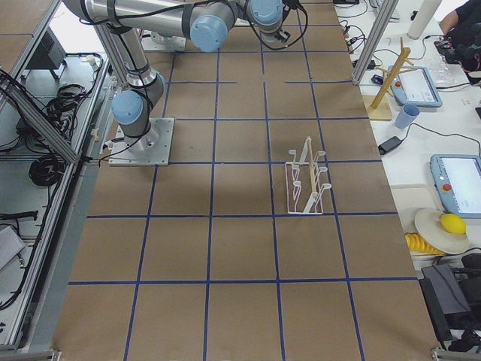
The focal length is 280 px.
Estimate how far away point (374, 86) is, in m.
1.500
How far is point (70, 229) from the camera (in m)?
1.895
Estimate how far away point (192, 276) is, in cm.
95.5
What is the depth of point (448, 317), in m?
0.892
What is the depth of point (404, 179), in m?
1.221
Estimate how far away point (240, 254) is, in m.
0.992
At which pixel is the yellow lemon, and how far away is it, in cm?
(452, 222), 104.2 cm
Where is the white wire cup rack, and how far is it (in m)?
(305, 188), 1.115 m
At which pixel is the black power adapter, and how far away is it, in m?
(394, 141), 1.304 m
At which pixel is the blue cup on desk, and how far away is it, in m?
(409, 112), 1.308 m
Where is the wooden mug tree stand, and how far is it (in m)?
(378, 106), 1.410 m
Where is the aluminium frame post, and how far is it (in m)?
(385, 15), 1.100 m
